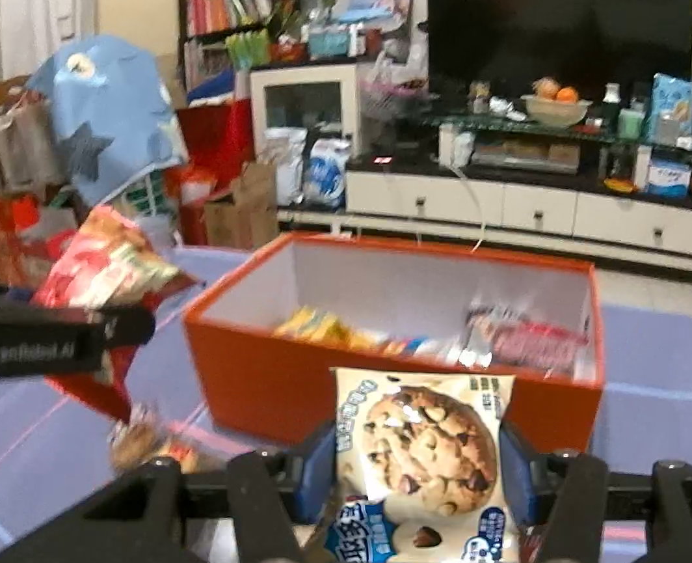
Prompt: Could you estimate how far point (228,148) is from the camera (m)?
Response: Somewhere near 1.92 meters.

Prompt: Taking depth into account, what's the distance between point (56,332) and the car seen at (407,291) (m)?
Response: I can't see the car here.

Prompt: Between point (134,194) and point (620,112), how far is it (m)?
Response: They're about 1.60 meters apart.

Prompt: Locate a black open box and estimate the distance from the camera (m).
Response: There isn't a black open box in this view.

